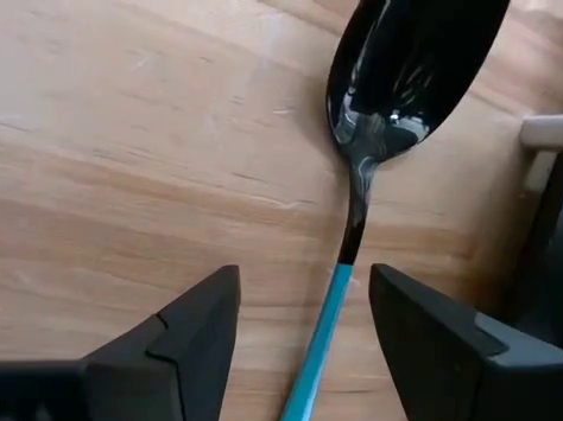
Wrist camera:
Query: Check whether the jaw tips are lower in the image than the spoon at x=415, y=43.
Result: yes
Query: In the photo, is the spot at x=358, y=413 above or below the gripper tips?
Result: below
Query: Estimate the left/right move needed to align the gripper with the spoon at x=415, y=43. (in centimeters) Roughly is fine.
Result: 3cm to the right
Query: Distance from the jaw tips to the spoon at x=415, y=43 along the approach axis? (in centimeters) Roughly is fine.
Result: about 2cm
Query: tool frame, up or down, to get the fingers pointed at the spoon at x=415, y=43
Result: up
